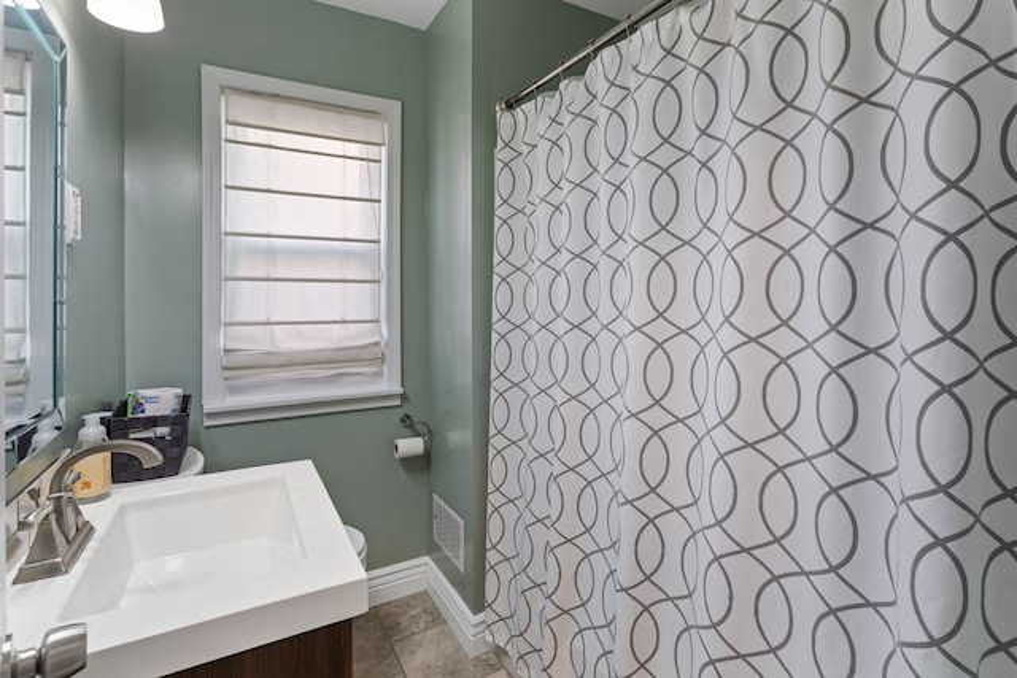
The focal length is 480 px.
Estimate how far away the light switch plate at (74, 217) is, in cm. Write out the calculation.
Edge pixels: (69, 182), (70, 244)
True size ≈ 16.0 cm
Size in the image = √((70 - 69)² + (244 - 182)²) = 62 px
Depth = focal length · true size / size in the image = 480 · 16.0 / 62 = 123.9 cm
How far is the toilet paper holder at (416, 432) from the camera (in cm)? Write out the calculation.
Edge pixels: (408, 412), (408, 459)
True size ≈ 21.5 cm
Size in the image = 459 - 412 = 47 px
Depth = focal length · true size / size in the image = 480 · 21.5 / 47 = 219.6 cm
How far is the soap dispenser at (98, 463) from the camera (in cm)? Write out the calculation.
Edge pixels: (92, 412), (92, 502)
True size ≈ 21.5 cm
Size in the image = 502 - 412 = 90 px
Depth = focal length · true size / size in the image = 480 · 21.5 / 90 = 114.7 cm
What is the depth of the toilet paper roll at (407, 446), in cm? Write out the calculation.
Edge pixels: (393, 449), (426, 446)
True size ≈ 14.5 cm
Size in the image = √((426 - 393)² + (449 - 446)²) = 33 px
Depth = focal length · true size / size in the image = 480 · 14.5 / 33 = 210.9 cm
